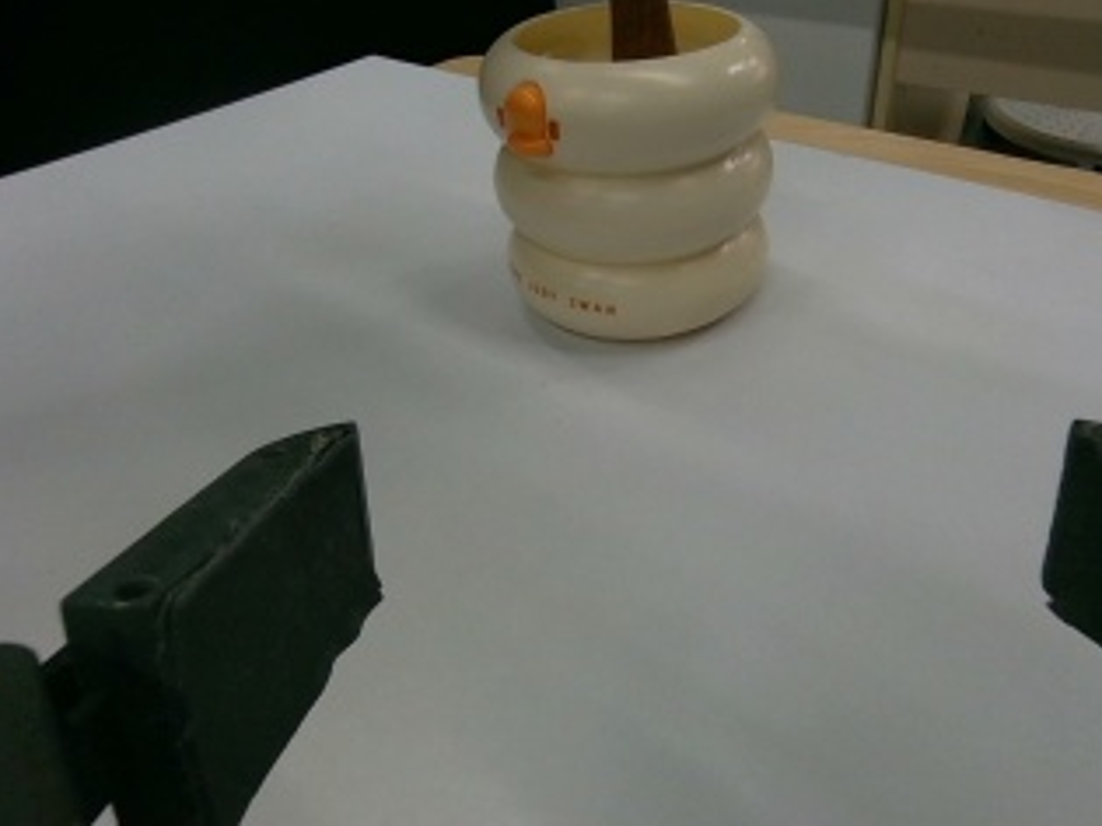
> What width must the gripper clear to close on the cream holder at x=634, y=152? Answer in a sentence.
Measured across, the cream holder at x=634, y=152 comes to 9.7 centimetres.
> Say the depth of the cream holder at x=634, y=152. Answer in a sentence.
The camera sees the cream holder at x=634, y=152 at a depth of 23.7 centimetres.
